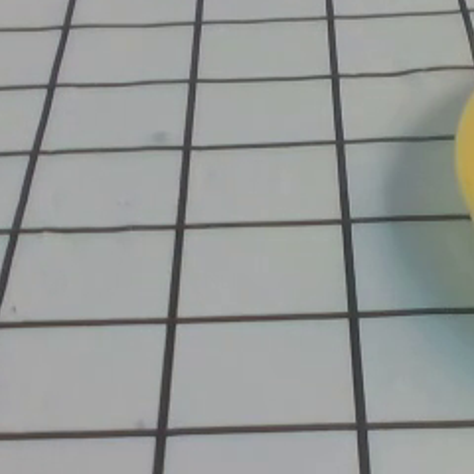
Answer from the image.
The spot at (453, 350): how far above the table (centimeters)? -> 0.0 centimeters
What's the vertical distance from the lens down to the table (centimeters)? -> 20.9 centimeters
